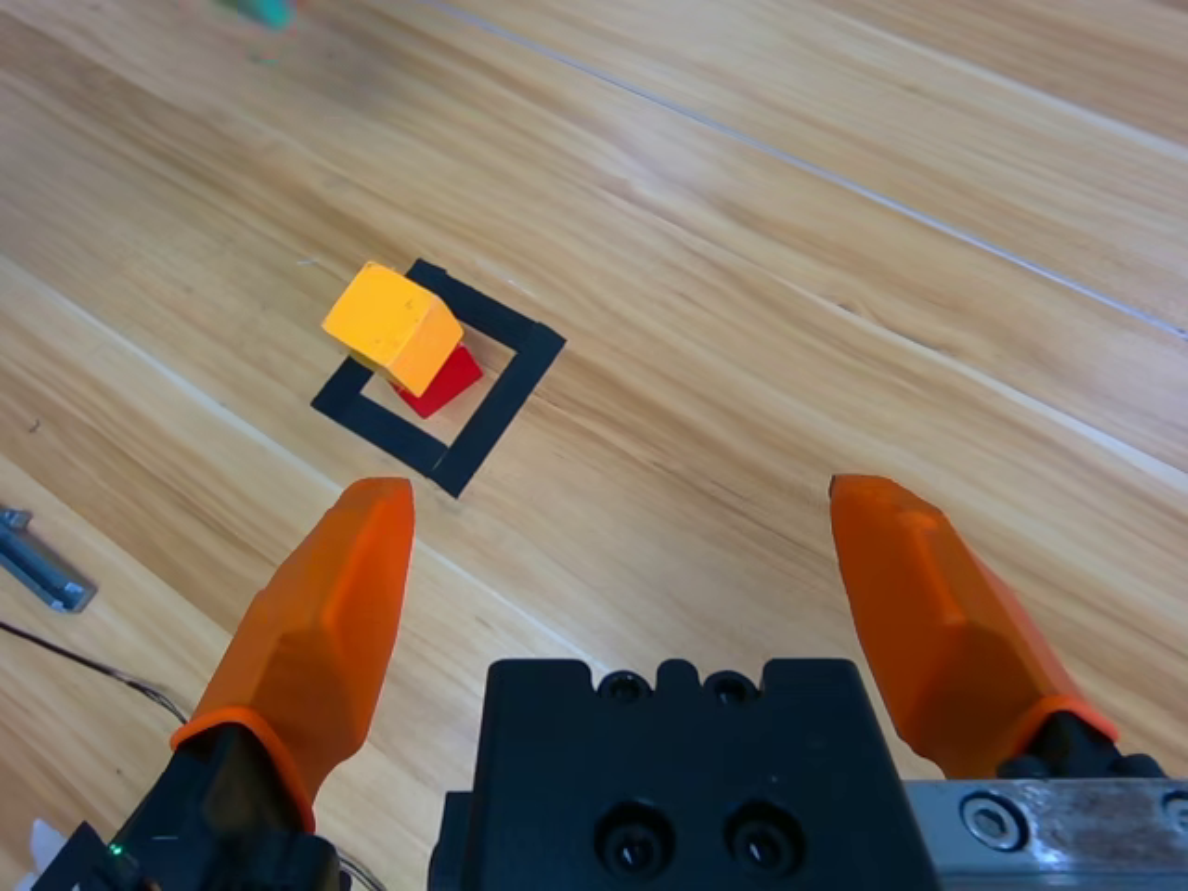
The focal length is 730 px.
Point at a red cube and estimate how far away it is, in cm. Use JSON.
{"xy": [440, 379], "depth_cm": 36.3}
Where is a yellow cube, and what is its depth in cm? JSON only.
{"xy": [390, 320], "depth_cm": 31.4}
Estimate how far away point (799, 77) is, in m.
0.418
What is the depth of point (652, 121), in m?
0.421
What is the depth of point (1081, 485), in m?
0.339
